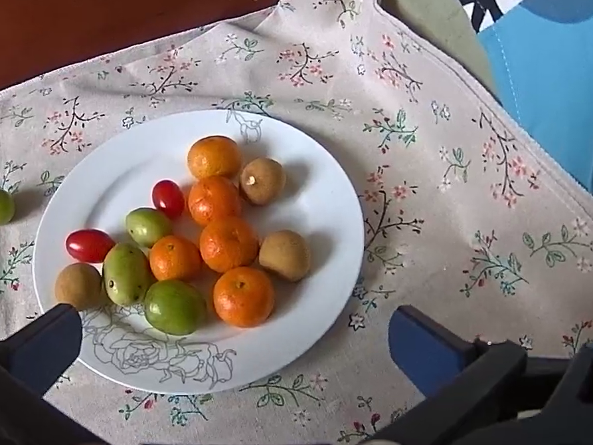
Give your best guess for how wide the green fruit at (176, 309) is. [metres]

~0.033 m

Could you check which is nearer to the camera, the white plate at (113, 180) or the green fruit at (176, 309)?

The green fruit

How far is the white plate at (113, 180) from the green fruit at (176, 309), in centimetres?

~12.1 cm

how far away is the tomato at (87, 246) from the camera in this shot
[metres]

~0.288 m

